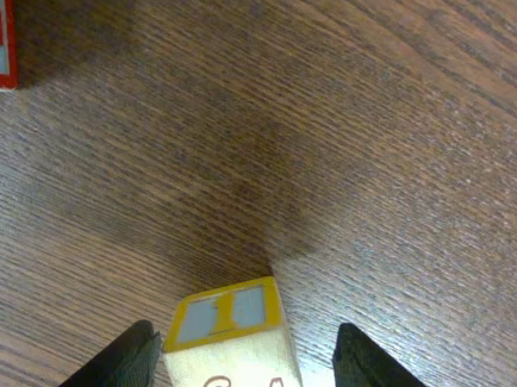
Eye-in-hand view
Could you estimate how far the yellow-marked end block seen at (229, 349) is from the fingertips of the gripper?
0.8 centimeters
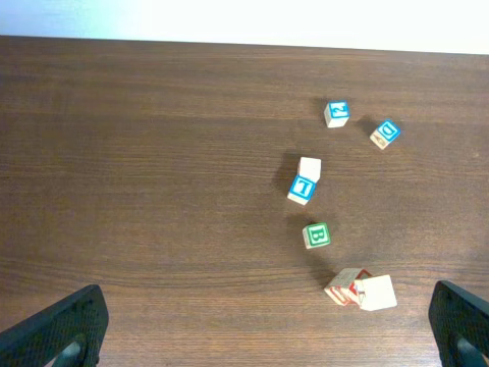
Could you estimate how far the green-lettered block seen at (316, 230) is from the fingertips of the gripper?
38.4 centimeters
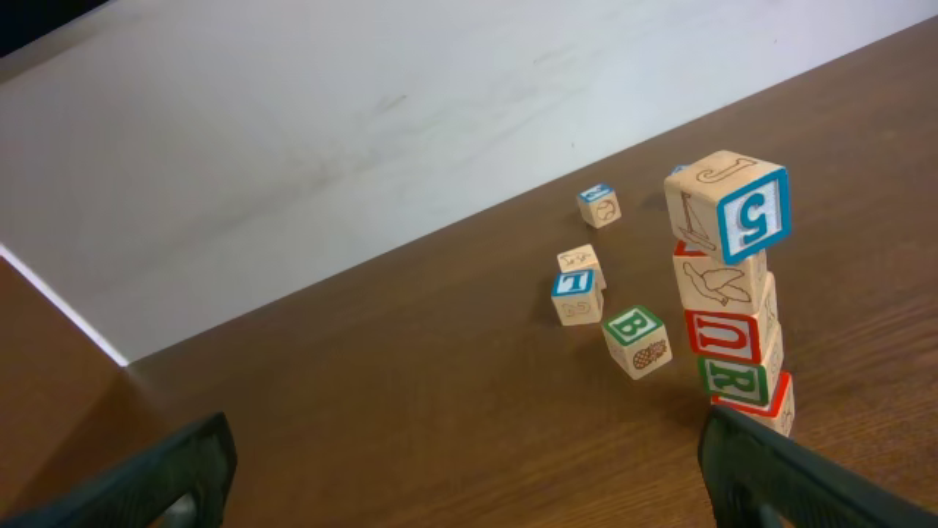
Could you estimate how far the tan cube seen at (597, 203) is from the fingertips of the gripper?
40.8 centimeters
